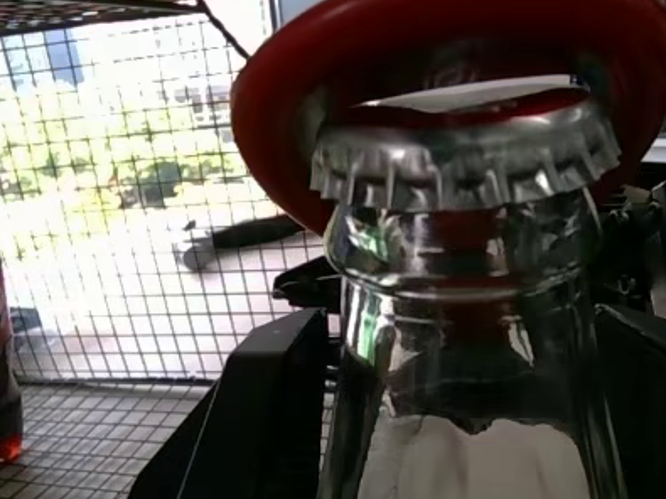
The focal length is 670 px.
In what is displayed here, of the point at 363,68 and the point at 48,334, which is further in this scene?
the point at 48,334

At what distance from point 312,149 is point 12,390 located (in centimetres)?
32.4

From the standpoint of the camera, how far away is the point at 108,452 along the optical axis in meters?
0.338

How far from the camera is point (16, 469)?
0.333m

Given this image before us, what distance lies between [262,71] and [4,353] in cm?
31.7

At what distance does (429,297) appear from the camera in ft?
0.248

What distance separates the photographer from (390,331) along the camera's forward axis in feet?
0.255

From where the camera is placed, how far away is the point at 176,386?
0.399m

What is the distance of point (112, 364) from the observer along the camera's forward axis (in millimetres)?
436

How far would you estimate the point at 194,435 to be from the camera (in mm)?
71

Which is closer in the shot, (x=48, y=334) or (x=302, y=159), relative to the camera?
(x=302, y=159)

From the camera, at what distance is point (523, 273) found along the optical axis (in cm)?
7.3

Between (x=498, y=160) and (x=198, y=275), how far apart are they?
0.547 metres

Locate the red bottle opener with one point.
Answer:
(452, 56)

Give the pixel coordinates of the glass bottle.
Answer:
(461,437)

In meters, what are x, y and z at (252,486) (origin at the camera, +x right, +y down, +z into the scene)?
(-0.007, 0.022, 0.062)

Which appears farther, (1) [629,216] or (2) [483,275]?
(1) [629,216]

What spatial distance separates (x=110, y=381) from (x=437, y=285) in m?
0.379

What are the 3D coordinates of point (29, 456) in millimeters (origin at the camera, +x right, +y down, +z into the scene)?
(-152, 104, 344)
